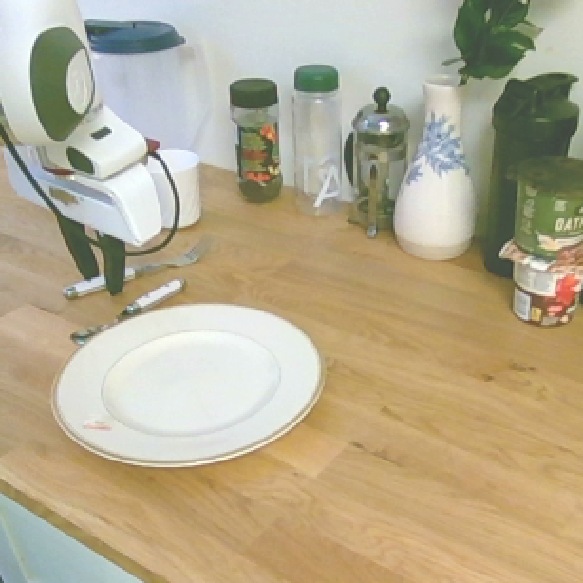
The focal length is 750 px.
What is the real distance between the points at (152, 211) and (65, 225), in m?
0.14
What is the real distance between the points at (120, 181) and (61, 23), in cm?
14.1
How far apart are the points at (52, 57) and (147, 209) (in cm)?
17.8
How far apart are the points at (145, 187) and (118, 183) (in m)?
0.03
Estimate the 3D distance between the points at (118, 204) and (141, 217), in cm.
2.7
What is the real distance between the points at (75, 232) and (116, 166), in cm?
16.1
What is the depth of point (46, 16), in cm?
62.0
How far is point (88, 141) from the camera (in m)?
0.71
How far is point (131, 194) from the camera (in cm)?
72.9
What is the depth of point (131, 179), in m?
0.73
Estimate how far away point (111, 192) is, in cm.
72.0
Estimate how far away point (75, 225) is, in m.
0.84
